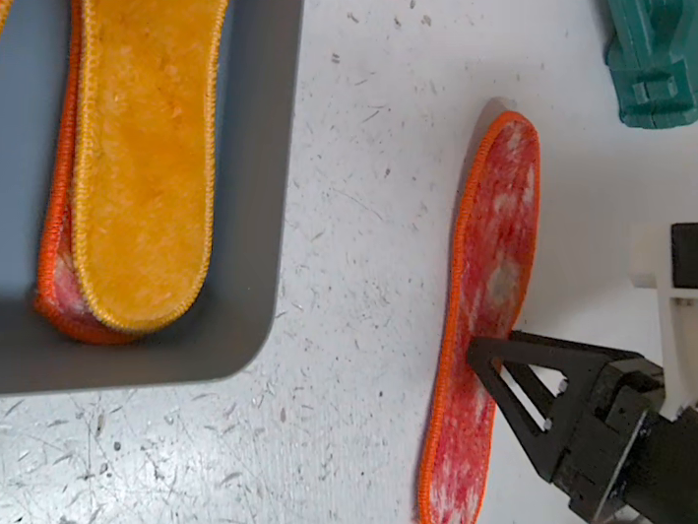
<question>How far is pixel <408, 366> from where the picture was taken (cm)? No need to be exact.</question>
<answer>39</answer>
<question>For my depth test, please say which of pixel <277, 367> and pixel <45, 347> is the farther object.</question>
<answer>pixel <277, 367></answer>
<question>Pixel <69, 163>: more than 30 cm from the lens or not?</question>
<answer>No.</answer>
<question>in the picture how much farther away pixel <553, 204> is than pixel <372, 186>
Report lengths in cm. No need to be exact.</question>
<answer>13</answer>
<question>what is distance of pixel <423, 242> to the camera
Report lengths in cm. No need to be exact.</question>
<answer>39</answer>
